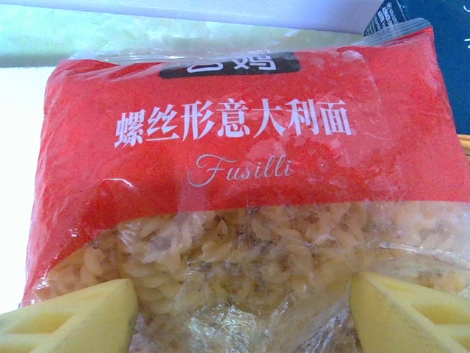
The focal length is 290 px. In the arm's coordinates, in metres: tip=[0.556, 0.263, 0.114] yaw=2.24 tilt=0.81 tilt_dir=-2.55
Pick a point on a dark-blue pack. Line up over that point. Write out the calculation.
Dark-blue pack: pixel (449, 51)
Going straight down, the gripper lands at: (242, 289)
Offset right in the image ≈ 0.102 m
Offset up in the image ≈ 0.104 m
Image right, in the arm's axes = (cos(yaw), sin(yaw)) = (cos(2.24), sin(2.24)) = (-0.620, 0.784)
Image up, in the arm's axes = (-sin(yaw), cos(yaw)) = (-0.784, -0.620)
Move = offset right · image right + offset up · image up = 0.102 · (-0.620, 0.784) + 0.104 · (-0.784, -0.620) = (-0.145, 0.015) m
Goal = tip + move = (0.556, 0.263) + (-0.145, 0.015) = (0.411, 0.278) m
Distance to move = √((-0.145)² + 0.015²) = 0.146 m
Lined up to begin with (within 0.02 m)? 0.146 ≥ 0.02, so no
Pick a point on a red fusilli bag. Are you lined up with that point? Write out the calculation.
Red fusilli bag: pixel (235, 147)
Going straight down, the gripper lands at: (242, 289)
Offset right in the image ≈ -0.003 m
Offset up in the image ≈ 0.041 m
Image right, in the arm's axes = (cos(yaw), sin(yaw)) = (cos(2.24), sin(2.24)) = (-0.620, 0.784)
Image up, in the arm's axes = (-sin(yaw), cos(yaw)) = (-0.784, -0.620)
Move = offset right · image right + offset up · image up = -0.003 · (-0.620, 0.784) + 0.041 · (-0.784, -0.620) = (-0.030, -0.028) m
Goal = tip + move = (0.556, 0.263) + (-0.030, -0.028) = (0.526, 0.235) m
Distance to move = √((-0.030)² + (-0.028)²) = 0.041 m
Lined up (within 0.02 m)? 0.041 ≥ 0.02, so no
